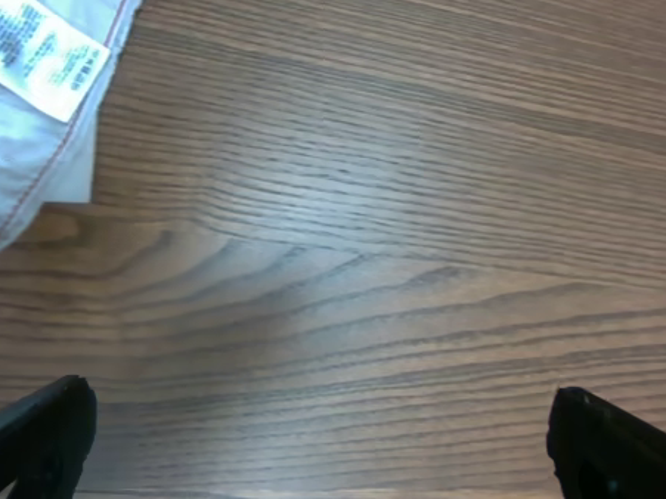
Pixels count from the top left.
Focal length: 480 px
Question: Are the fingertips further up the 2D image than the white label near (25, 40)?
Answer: No.

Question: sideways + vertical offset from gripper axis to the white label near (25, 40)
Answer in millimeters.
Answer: Go 115 mm left and 59 mm up.

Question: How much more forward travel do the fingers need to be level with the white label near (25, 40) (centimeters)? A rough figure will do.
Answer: Something like 13 cm.

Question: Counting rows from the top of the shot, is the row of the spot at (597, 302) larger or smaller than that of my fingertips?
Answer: The row number is smaller for the spot at (597, 302).

